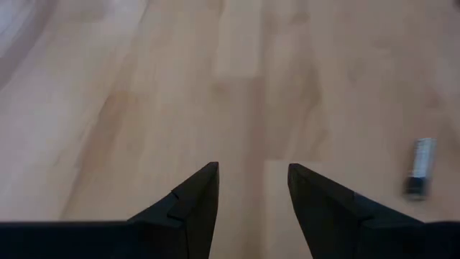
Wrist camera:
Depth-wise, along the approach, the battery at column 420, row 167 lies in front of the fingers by 4.1 cm.
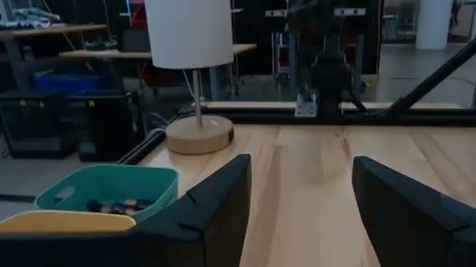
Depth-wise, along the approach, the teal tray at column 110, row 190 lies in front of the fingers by 27.8 cm.
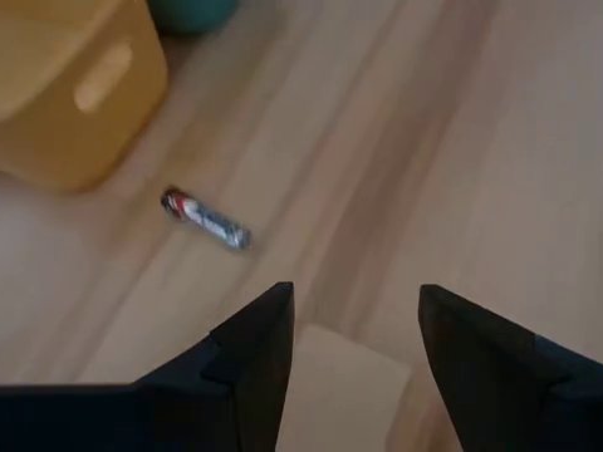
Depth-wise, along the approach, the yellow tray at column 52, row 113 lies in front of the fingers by 5.5 cm.
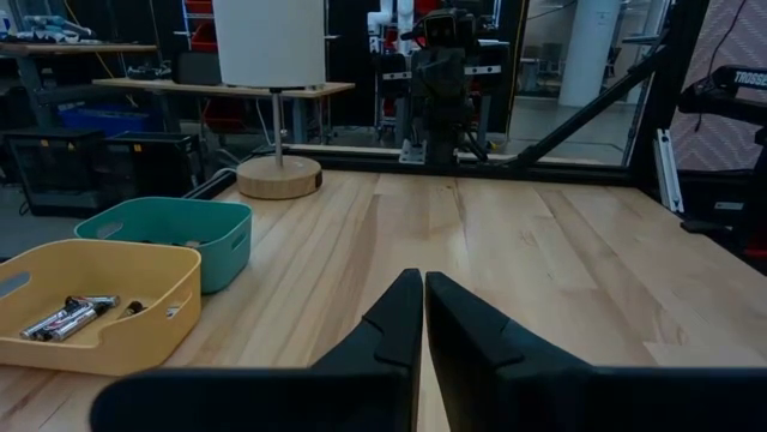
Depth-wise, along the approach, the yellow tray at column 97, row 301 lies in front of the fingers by 20.2 cm.
